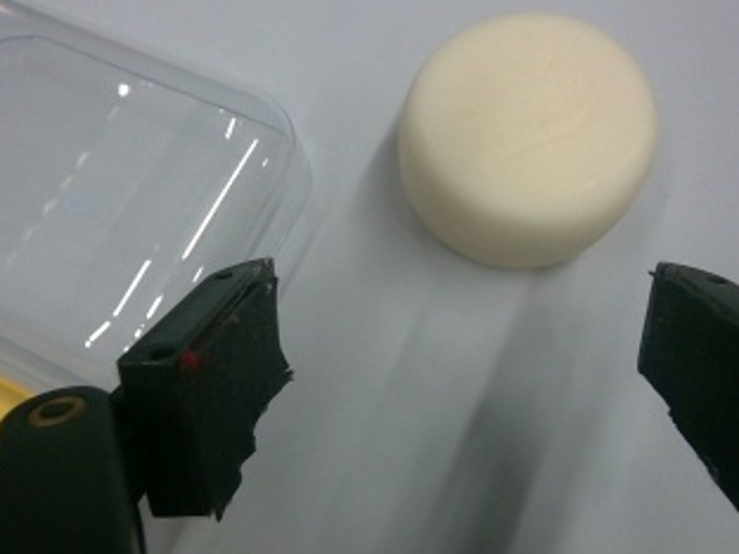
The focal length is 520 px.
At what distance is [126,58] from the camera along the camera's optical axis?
7.44 inches

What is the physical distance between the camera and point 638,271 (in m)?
0.144

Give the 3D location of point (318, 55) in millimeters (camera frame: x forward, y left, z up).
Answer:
(181, 17, 77)

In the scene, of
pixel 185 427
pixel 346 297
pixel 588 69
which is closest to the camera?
pixel 185 427

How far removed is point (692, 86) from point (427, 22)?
3.65 inches

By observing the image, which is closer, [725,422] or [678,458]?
[725,422]

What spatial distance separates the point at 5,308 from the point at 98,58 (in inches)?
3.63

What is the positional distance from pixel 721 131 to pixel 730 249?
0.135 feet

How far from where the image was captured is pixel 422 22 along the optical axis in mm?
181

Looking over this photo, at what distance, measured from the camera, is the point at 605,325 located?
141 millimetres

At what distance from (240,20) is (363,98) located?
58mm

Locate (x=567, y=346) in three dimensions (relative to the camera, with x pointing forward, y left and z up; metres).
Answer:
(0.140, -0.056, -0.020)

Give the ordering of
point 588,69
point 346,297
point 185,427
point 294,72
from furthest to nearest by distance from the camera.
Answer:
point 294,72 → point 346,297 → point 588,69 → point 185,427

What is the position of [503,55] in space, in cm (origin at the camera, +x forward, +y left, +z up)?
(12.8, -3.4, 5.6)

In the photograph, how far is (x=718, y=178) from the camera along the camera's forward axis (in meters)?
0.150

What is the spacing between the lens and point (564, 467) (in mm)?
131

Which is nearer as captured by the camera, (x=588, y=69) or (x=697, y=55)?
(x=588, y=69)

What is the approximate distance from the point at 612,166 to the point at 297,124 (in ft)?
0.332

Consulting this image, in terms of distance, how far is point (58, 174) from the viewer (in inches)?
6.92

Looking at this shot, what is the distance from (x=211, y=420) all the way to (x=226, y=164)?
0.379ft

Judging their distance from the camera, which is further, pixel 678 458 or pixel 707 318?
pixel 678 458

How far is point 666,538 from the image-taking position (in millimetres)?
123

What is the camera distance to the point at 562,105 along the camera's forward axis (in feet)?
0.398
